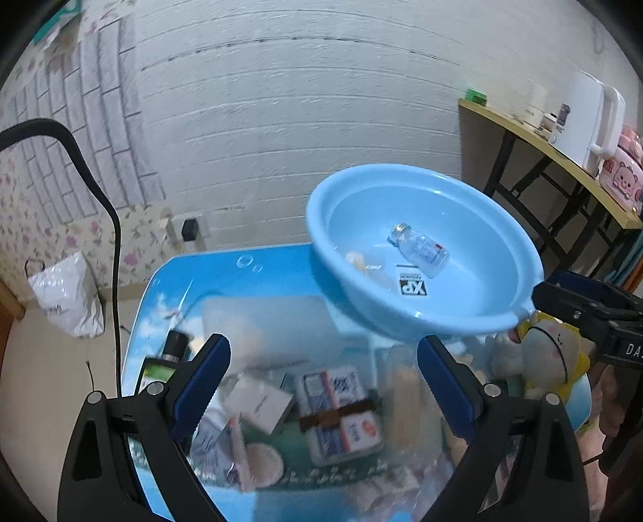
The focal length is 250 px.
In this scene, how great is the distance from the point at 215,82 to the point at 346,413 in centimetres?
66.0

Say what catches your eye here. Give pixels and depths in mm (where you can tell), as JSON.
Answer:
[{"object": "side desk", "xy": [563, 160]}, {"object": "clear glass bottle", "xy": [420, 249]}, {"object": "light blue basin", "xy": [422, 317], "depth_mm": 140}, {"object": "white box", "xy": [261, 406], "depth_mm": 161}]

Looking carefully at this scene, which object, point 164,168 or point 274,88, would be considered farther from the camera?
point 164,168

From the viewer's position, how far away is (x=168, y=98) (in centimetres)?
40.6

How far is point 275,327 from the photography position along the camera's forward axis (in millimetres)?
188

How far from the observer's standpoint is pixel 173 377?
0.226 ft

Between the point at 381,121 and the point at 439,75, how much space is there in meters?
0.24

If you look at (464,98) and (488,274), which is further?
(464,98)

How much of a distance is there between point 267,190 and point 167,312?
518 millimetres

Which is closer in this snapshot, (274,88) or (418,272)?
(418,272)

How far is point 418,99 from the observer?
1.746ft

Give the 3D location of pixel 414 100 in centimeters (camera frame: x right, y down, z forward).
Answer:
(25.4, -46.7, 53.4)

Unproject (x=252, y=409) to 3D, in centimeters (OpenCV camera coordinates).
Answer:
(-5.3, 10.6, 15.9)

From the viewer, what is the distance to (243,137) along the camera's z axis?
545 millimetres

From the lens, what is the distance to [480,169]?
73.3cm

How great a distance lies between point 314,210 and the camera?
0.21 metres

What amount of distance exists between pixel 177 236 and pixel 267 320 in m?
0.70

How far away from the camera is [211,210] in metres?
0.68
